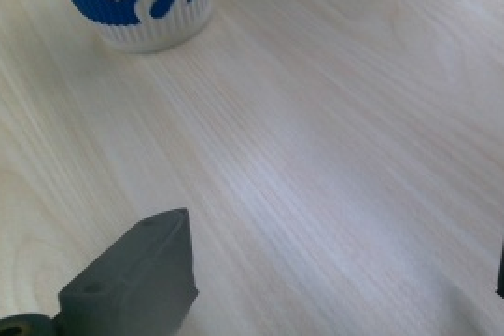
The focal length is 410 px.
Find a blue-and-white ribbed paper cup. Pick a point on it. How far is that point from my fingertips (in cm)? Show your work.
Where the fingertips would meet: at (343, 228), depth ≈ 11.2 cm
Blue-and-white ribbed paper cup: at (144, 14), depth ≈ 16.8 cm
Forward = object depth - fingertip depth = 16.8 - 11.2 = 5.6 cm
Right of the fingertips ≈ -7.8 cm
Down from the fingertips ≈ -8.6 cm
Total distance = √(forward² + right² + down²) = √(5.6² + (-7.8)² + (-8.6)²) = 12.9 cm
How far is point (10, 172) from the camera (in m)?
0.156
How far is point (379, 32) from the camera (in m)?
0.183
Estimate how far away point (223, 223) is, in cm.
14.0
